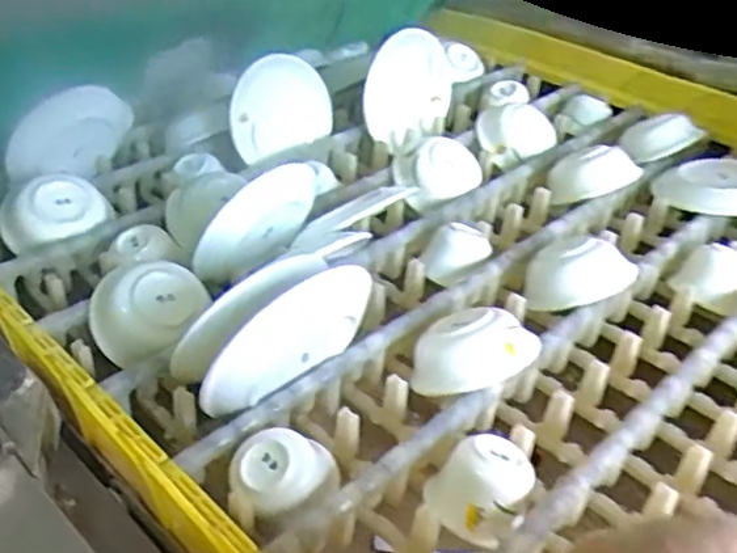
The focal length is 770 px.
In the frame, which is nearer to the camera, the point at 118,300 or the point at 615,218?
the point at 118,300

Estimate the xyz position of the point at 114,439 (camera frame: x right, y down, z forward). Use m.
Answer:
(-0.168, 0.108, 0.510)

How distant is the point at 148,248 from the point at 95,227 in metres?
0.085

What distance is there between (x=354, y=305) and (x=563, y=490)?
20.8 cm

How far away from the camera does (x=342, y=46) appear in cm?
120.5

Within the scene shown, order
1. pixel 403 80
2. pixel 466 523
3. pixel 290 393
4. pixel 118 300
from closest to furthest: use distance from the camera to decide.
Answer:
1. pixel 466 523
2. pixel 290 393
3. pixel 118 300
4. pixel 403 80

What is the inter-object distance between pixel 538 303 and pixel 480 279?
0.212 ft

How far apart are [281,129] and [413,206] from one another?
21.4 centimetres

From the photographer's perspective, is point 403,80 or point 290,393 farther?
point 403,80

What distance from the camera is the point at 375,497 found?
553mm

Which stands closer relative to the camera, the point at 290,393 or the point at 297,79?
the point at 290,393

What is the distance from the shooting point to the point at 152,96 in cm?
103.1

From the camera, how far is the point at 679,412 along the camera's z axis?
66.5 centimetres

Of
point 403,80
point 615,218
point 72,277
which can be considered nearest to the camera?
point 72,277

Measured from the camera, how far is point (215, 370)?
1.793ft

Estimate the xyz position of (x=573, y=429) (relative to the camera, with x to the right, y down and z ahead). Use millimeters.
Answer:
(169, 126, 635)

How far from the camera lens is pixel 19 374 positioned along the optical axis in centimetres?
57.0

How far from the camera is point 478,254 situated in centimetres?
81.3

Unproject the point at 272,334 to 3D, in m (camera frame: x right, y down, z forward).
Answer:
(-0.070, 0.042, 0.557)

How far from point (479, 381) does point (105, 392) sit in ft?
0.969

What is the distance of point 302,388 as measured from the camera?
61.7 centimetres

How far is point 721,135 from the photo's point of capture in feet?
3.470

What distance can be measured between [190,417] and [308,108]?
0.504 m
